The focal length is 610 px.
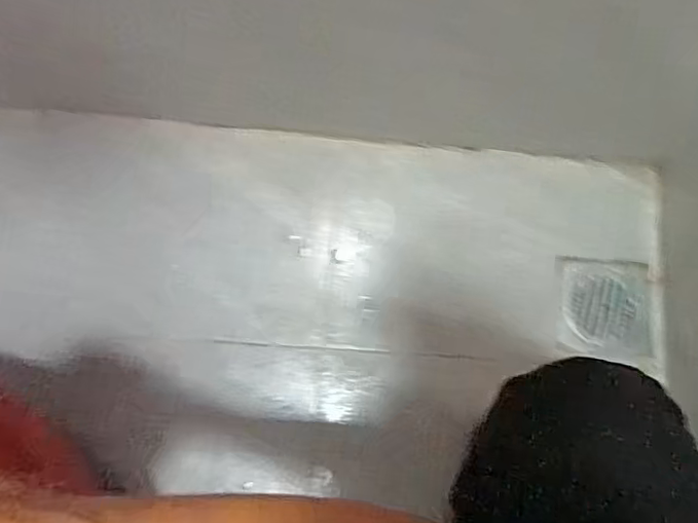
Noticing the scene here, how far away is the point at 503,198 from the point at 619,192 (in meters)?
0.131

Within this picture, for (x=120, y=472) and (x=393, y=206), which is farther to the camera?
(x=393, y=206)

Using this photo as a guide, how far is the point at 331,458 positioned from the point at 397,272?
0.200 meters

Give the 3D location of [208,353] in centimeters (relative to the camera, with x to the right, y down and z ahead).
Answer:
(-13.6, 9.1, 64.0)

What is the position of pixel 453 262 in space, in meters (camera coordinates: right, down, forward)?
(0.116, 0.001, 0.671)

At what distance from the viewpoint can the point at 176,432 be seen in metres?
0.608

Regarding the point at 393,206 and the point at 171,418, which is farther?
the point at 393,206

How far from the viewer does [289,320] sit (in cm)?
65.5

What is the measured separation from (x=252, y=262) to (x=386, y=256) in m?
0.139

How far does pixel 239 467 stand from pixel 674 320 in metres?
0.461

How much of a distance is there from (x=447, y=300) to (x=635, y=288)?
20.9cm

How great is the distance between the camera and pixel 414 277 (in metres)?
0.670

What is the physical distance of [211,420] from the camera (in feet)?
2.030

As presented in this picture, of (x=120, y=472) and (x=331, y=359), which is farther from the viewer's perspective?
(x=331, y=359)

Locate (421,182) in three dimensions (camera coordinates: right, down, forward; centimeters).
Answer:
(8.3, -9.0, 68.7)

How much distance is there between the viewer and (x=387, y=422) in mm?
631

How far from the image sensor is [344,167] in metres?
0.679

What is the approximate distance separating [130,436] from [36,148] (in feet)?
1.034

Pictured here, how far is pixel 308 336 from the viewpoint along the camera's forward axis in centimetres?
65.4

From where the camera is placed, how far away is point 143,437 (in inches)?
23.47

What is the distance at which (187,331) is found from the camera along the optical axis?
0.641m
